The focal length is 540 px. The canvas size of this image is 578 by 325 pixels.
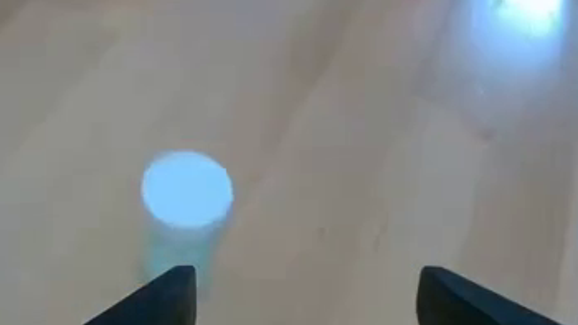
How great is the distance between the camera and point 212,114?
24.8cm

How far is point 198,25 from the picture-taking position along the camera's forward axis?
27.9cm

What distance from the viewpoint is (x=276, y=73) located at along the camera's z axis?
0.898ft

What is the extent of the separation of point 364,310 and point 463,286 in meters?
0.122

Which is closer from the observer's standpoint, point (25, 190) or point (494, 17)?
point (25, 190)

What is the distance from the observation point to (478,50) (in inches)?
12.81

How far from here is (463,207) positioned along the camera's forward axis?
255mm

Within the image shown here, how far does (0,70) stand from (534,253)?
25.6 cm

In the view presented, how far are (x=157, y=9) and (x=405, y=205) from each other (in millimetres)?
160

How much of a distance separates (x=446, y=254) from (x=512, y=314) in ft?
0.523

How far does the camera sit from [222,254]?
0.686 ft

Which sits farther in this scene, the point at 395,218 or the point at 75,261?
the point at 395,218

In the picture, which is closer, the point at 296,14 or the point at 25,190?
the point at 25,190

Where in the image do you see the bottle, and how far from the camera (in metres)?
(184,210), 0.147 metres

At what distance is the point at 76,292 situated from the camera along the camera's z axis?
186 mm

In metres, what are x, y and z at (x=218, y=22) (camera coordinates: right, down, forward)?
(-0.037, -0.073, 0.285)

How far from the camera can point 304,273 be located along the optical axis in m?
0.214

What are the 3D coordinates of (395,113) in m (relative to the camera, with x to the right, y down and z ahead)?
(0.054, -0.025, 0.279)
